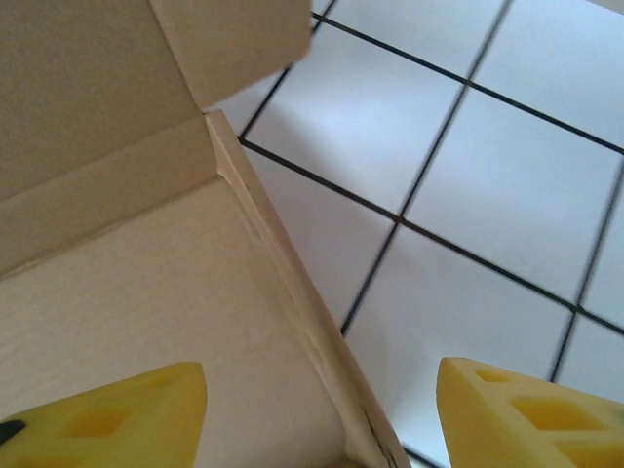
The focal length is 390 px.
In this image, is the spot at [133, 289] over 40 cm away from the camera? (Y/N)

N.

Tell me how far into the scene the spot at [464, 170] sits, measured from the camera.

Close to 21.5 cm.

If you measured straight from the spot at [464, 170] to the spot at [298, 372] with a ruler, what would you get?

Somewhere around 14.1 cm.

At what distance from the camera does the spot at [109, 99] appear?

13.1 cm, roughly.

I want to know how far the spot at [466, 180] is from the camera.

21.3 cm or so.

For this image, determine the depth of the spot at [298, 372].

18.4 cm.

